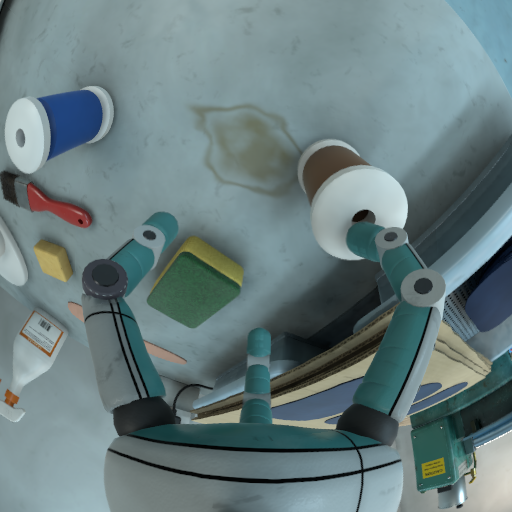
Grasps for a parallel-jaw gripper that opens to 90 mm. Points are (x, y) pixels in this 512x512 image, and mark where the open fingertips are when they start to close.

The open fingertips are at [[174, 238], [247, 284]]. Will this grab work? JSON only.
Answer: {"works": true}

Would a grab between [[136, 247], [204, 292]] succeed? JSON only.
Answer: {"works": false, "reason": "finger_hits_object"}

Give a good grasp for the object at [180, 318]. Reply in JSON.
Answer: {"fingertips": [[175, 243], [242, 285]]}

